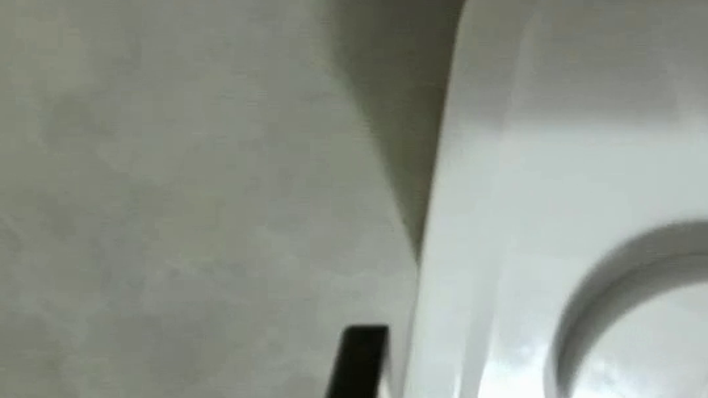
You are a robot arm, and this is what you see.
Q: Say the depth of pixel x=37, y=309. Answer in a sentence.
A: Pixel x=37, y=309 has a depth from the camera of 0.366 m.
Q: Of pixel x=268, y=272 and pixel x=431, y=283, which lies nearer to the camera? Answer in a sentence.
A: Measured from the camera, the closer of pixel x=268, y=272 and pixel x=431, y=283 is pixel x=431, y=283.
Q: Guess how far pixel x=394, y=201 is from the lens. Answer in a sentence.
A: The distance from the camera to pixel x=394, y=201 is 0.336 m.
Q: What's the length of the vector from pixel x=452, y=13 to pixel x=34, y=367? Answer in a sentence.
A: The actual distance between pixel x=452, y=13 and pixel x=34, y=367 is close to 0.203 m.
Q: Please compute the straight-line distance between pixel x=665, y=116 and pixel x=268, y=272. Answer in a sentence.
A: The straight-line distance between pixel x=665, y=116 and pixel x=268, y=272 is 0.217 m.
